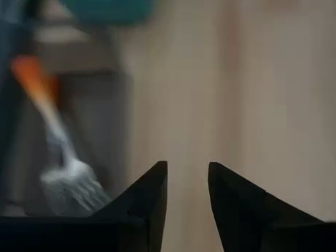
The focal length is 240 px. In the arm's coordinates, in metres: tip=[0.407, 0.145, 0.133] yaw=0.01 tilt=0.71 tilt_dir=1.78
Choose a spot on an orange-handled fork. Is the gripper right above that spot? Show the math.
Orange-handled fork: at (73, 174)
Spot straight below the gripper: (204, 197)
Gap right in the picture ~ -0.123 m
Gap up in the picture ~ 0.020 m
Picture right, in the arm's axes = (cos(yaw), sin(yaw)) = (cos(0.01), sin(0.01)) = (1.000, 0.010)
Picture up, in the arm's axes = (-sin(yaw), cos(yaw)) = (-0.010, 1.000)
Move = gap right * picture right + gap up * picture up = -0.123 * (1.000, 0.010) + 0.020 * (-0.010, 1.000) = (-0.123, 0.019) m
Goal = tip + move = (0.407, 0.145) + (-0.123, 0.019) = (0.284, 0.164) m
Distance to move = sqrt((-0.123)**2 + 0.019**2) = 0.124 m
Lined up (within 0.02 m)? 0.124 >= 0.02, so no
